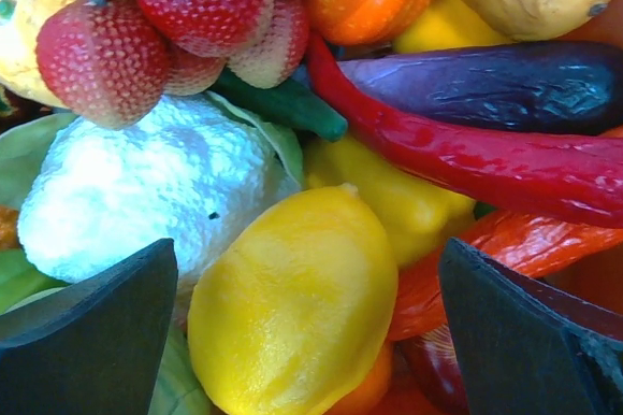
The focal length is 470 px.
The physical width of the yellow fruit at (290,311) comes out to 75 millimetres.
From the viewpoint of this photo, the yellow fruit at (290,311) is 135 millimetres away.
